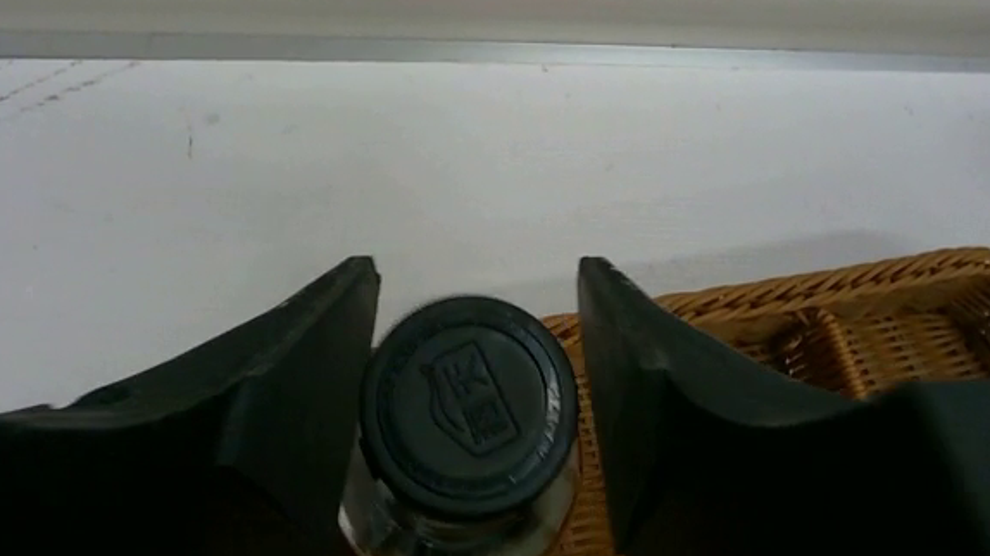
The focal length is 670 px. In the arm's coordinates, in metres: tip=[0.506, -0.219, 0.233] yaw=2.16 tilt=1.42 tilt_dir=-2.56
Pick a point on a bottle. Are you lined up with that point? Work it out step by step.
Bottle: pixel (461, 489)
Going straight down, the gripper lands at: (446, 451)
Offset right in the picture ≈ -0.003 m
Offset up in the picture ≈ -0.050 m
Picture right, in the arm's axes = (cos(yaw), sin(yaw)) = (cos(2.16), sin(2.16)) = (-0.556, 0.831)
Picture up, in the arm's axes = (-sin(yaw), cos(yaw)) = (-0.831, -0.556)
Move = offset right · picture right + offset up · picture up = -0.003 · (-0.556, 0.831) + (-0.050) · (-0.831, -0.556) = (0.043, 0.025) m
Target = tip + move = (0.506, -0.219) + (0.043, 0.025) = (0.549, -0.194) m
Length of the move = √(0.043² + 0.025²) = 0.050 m
Lined up (within 0.02 m)? 0.050 ≥ 0.02, so no
